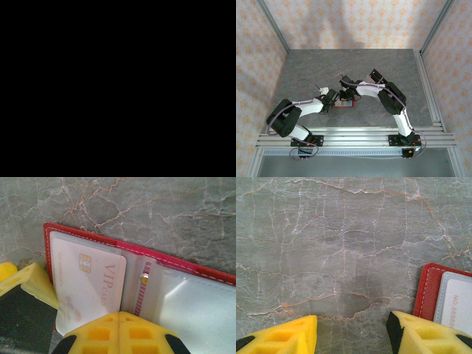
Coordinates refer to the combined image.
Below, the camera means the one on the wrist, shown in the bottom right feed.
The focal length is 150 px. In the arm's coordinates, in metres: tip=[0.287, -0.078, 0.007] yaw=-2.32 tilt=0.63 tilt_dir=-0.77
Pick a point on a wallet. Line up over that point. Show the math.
Wallet: at (424, 291)
Where the gripper would land: (354, 318)
Offset right in the picture ≈ 0.047 m
Offset up in the picture ≈ 0.017 m
Picture right, in the arm's axes = (cos(yaw), sin(yaw)) = (cos(-2.32), sin(-2.32)) = (-0.681, -0.732)
Picture up, in the arm's axes = (-sin(yaw), cos(yaw)) = (0.732, -0.681)
Move = offset right · picture right + offset up · picture up = 0.047 · (-0.681, -0.732) + 0.017 · (0.732, -0.681) = (-0.020, -0.046) m
Target = tip + move = (0.287, -0.078) + (-0.020, -0.046) = (0.267, -0.124) m
Length of the move = √((-0.020)² + (-0.046)²) = 0.050 m
Lined up already (within 0.02 m)? 0.050 ≥ 0.02, so no
